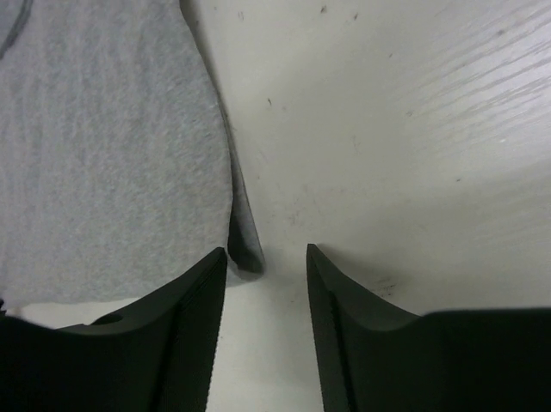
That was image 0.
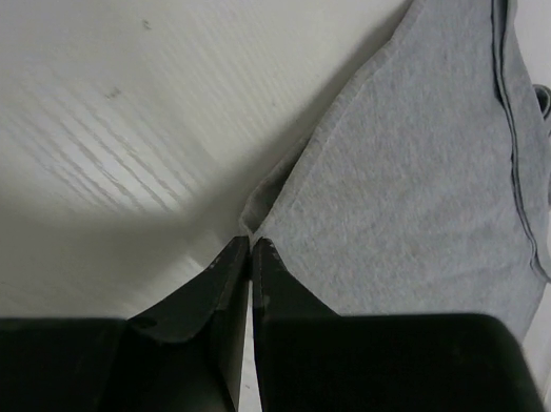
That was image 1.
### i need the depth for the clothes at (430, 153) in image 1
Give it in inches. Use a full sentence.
From where the picture was taken, the clothes at (430, 153) in image 1 is about 10.4 inches away.

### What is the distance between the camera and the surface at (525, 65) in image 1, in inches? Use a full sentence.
The camera is separated from the surface at (525, 65) in image 1 by 14.3 inches.

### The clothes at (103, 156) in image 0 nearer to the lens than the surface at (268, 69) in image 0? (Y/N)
N

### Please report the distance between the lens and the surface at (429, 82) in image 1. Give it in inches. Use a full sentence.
The surface at (429, 82) in image 1 appears at a camera distance of 9.9 inches.

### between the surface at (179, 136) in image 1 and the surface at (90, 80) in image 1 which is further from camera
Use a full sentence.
Between the surface at (179, 136) in image 1 and the surface at (90, 80) in image 1, the object deeper in the scene is the surface at (179, 136) in image 1.

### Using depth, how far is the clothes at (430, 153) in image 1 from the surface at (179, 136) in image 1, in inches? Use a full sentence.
A string stretched from the clothes at (430, 153) in image 1 to the surface at (179, 136) in image 1 would measure 7.1 inches.

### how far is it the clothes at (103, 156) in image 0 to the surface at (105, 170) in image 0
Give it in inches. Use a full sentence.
Between the clothes at (103, 156) in image 0 and the surface at (105, 170) in image 0, the distance is 0.4 inches.

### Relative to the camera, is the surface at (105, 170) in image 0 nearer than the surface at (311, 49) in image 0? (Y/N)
N

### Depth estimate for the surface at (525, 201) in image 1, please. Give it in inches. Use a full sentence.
Along the camera's viewing axis, the surface at (525, 201) in image 1 is 15.9 inches out.

